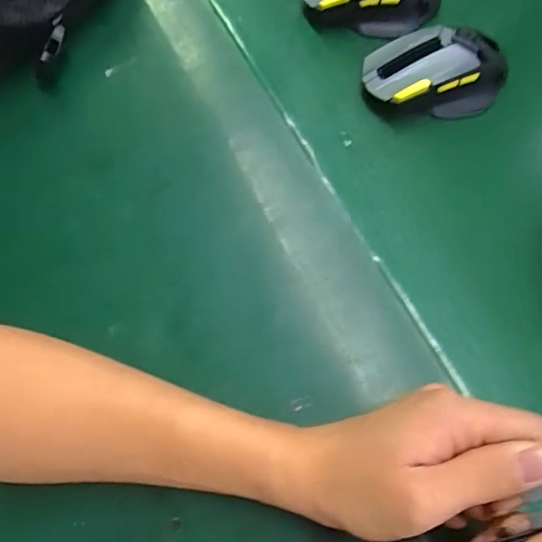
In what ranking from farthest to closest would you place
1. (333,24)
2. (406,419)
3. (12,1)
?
1. (333,24)
2. (12,1)
3. (406,419)

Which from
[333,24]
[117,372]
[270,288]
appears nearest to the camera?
[117,372]

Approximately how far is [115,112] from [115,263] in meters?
0.14

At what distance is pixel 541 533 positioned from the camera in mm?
198

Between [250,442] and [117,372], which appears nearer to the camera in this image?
[250,442]

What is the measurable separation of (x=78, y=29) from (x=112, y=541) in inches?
14.89

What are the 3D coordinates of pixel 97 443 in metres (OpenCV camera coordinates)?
(-0.086, 0.086, 0.242)

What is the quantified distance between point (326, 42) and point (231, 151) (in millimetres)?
134

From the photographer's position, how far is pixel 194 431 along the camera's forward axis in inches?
9.62

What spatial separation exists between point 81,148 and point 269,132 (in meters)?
0.15

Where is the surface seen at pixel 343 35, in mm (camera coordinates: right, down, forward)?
(61, -201, 414)

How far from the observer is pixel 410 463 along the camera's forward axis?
0.21m

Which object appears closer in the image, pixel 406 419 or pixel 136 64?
pixel 406 419

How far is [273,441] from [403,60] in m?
0.29

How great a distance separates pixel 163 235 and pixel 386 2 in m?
0.27

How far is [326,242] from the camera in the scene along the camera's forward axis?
0.33 metres

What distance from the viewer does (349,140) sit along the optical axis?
0.38 meters

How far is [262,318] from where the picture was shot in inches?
12.42

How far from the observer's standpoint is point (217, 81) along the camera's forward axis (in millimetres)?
411

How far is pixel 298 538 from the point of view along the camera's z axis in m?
0.27

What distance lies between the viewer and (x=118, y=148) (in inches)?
15.15

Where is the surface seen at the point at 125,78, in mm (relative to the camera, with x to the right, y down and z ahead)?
(-122, -161, 406)

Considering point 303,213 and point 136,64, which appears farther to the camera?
point 136,64
